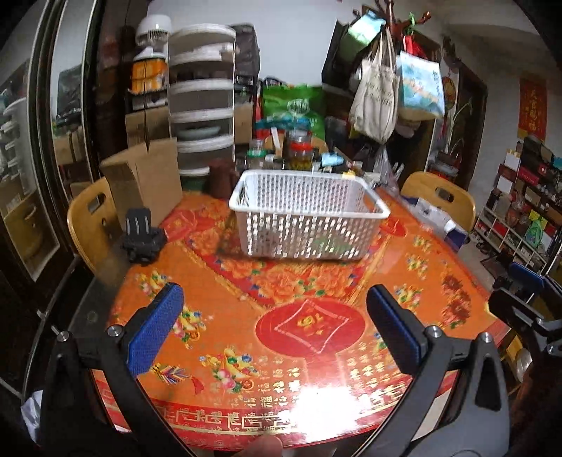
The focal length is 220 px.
Locate a round orange-red table and estimate the distance from the camera (mm).
column 299, row 316, 328 mm
What is the depth value of the cardboard box @ column 144, row 183? A rough figure will do.
439 mm
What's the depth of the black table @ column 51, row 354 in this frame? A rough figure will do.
I can't tell, because I don't see any black table.
Find a white drawer tower and give the pixel.
column 204, row 102
